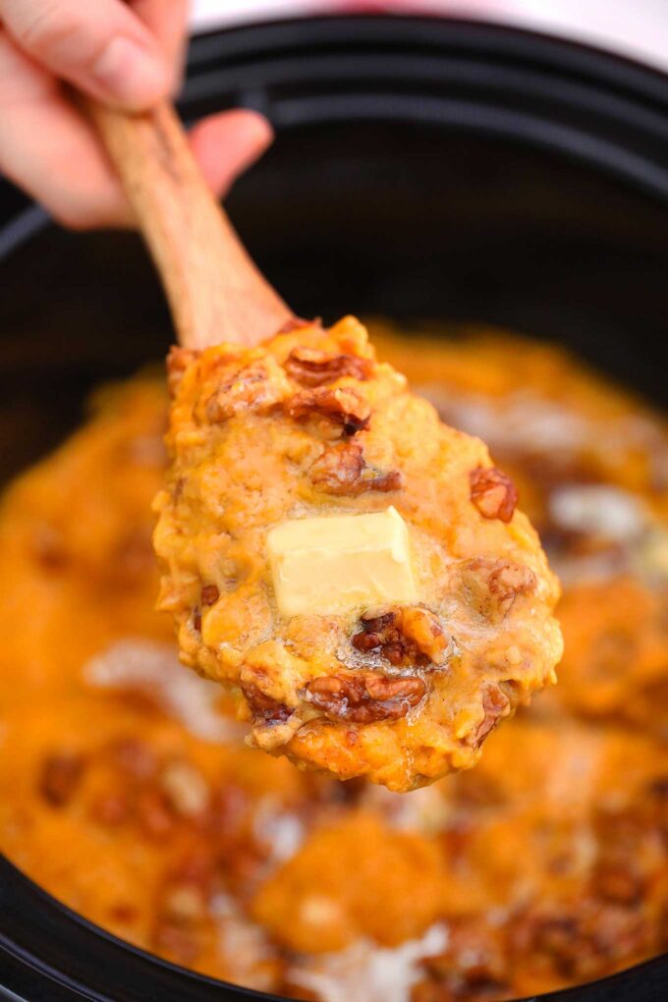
**Question:** How far from the camera would you say the pecan half at (365, 695) is?
**Answer:** approx. 28.0 cm

**Question:** Camera-to-wooden spoon at (189, 232) range?
**Answer:** approx. 34.2 cm

**Question:** Okay, how far behind the pat of butter at (341, 562) does the point at (536, 265) sit?
**Answer:** approx. 17.3 cm

